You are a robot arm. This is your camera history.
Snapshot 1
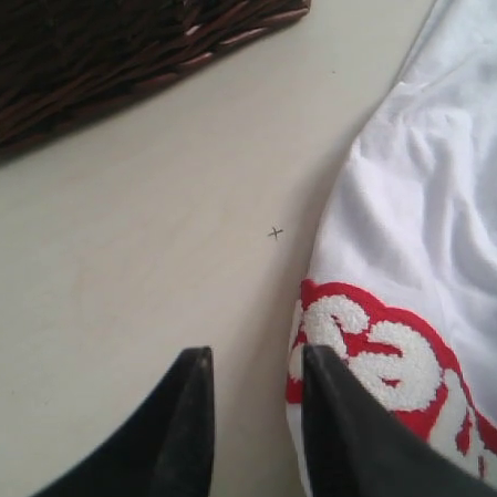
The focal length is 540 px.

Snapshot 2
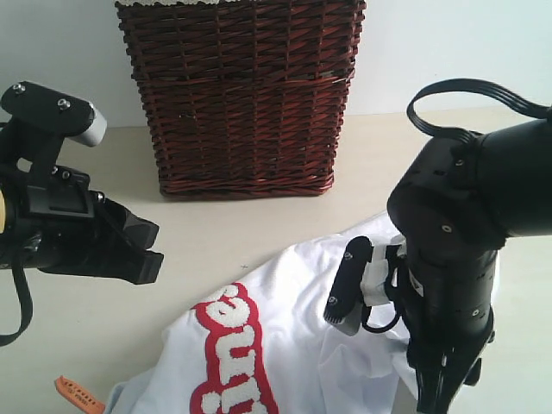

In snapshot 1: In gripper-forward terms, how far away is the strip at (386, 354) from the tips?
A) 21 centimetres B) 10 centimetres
B
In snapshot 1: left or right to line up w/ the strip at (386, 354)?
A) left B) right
B
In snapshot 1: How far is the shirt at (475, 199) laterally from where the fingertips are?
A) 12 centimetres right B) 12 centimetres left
A
